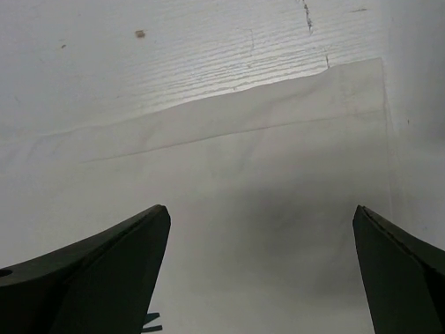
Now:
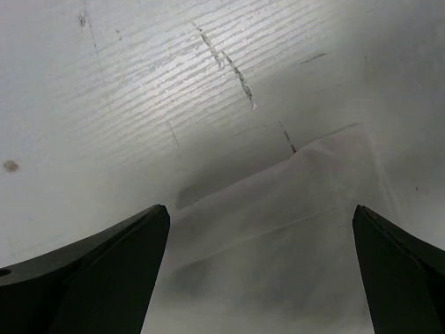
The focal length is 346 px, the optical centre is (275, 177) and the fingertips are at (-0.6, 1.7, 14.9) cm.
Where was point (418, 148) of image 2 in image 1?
[415, 90]
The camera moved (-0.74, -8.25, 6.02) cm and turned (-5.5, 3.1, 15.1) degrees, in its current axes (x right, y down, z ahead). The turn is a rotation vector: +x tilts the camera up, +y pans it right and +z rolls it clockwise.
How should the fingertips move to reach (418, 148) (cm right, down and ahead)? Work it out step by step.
Same point in image 1: (415, 90)
Lens distortion: small
Corrected for the turn = (415, 90) rotated by (5.5, -3.1, -15.1) degrees = (366, 24)
Shift in y = 24 - 148 = -124 px
Pixels from centre = 24 - 177 = -153 px
Depth = (focal length * move down - pixels from centre * move ahead) / shift = (346 * (-8.25) - (-153) * 6.02) / (-124) = (-2854.5 - (-921.06)) / (-124) = -1933.44 / (-124) = 15.6 cm
Right of the camera = (x - centre x) * depth / focal length = (418 - 275) * 15.6 / 346 = 6.4 cm
Down from the camera = (y - centre y) * depth / focal length = (148 - 177) * 15.6 / 346 = -1.3 cm
From the fingertips = (right, down, depth) - fingertips = (6.4, -1.3, 15.6) - (-0.6, 1.7, 14.9) = (7.0, -3.0, 0.7) cm
Between the fingers? no
